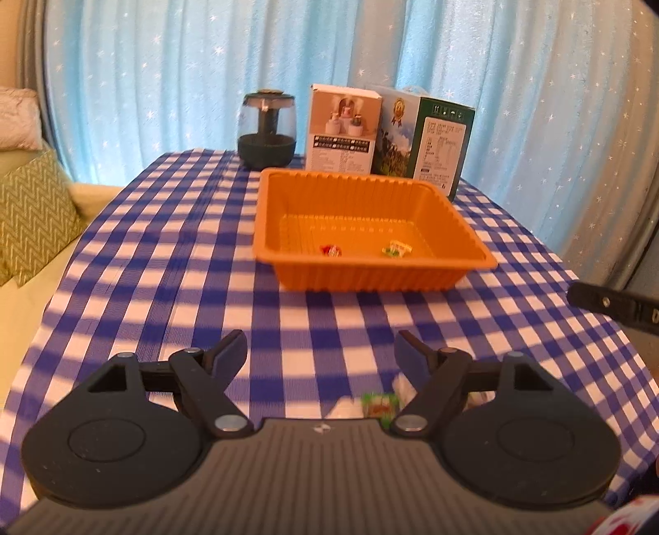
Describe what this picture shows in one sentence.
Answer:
A black gripper reaches over a table with a blue-and-white checked cloth, where an orange tray holding two small wrapped items sits in front of two boxes and a glass jug-like container.
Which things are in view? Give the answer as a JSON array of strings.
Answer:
["black gripper", "orange tray", "wrapped candies", "checked tablecloth", "peach-coloured box", "green box", "glass container with black lid and base", "light blue curtains", "sofa", "cushions"]
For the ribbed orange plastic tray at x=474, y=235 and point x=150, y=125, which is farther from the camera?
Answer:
Point x=150, y=125.
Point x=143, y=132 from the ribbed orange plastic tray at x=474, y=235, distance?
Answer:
104.7 centimeters.
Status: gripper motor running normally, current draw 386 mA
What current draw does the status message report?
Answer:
386 mA
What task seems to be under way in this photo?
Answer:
Putting wrapped candies in a tray
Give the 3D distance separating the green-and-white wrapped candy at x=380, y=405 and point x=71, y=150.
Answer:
144.0 centimeters.
